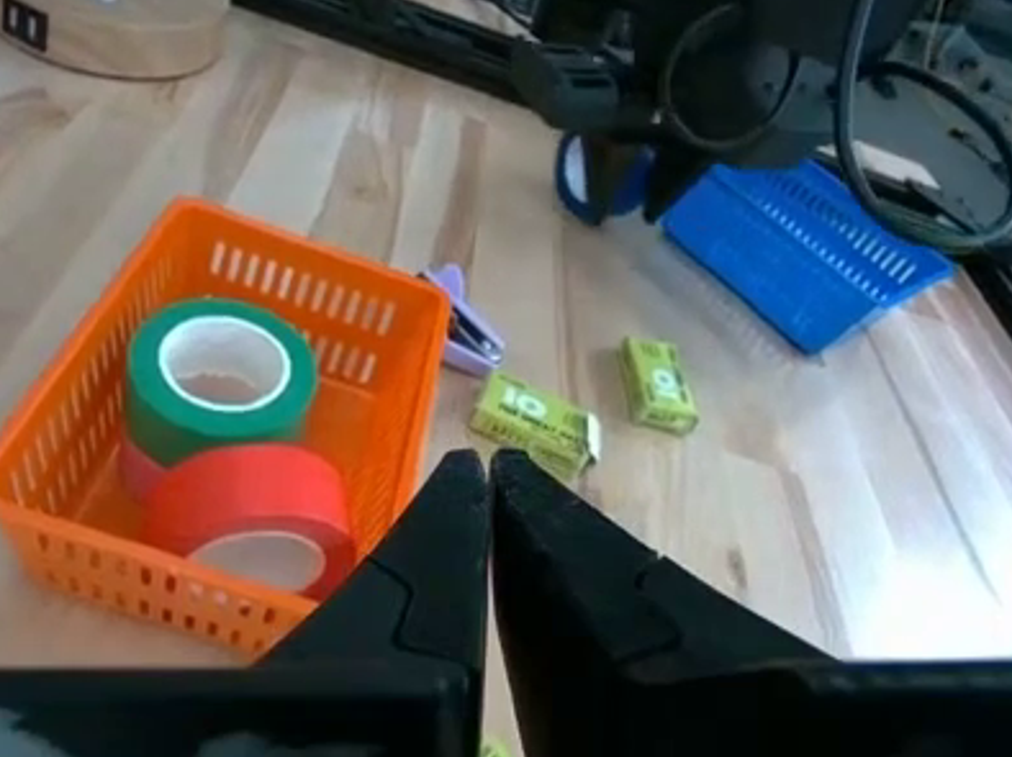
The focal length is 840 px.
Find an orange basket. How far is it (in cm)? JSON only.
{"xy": [368, 311], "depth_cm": 33.2}
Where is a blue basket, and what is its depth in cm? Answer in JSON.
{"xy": [774, 229], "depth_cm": 47.5}
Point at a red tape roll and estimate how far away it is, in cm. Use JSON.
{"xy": [250, 514], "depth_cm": 22.2}
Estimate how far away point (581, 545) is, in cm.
7.9
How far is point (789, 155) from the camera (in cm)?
37.6
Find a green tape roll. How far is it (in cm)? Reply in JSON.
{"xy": [219, 360], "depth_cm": 27.9}
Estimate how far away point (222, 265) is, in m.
0.326
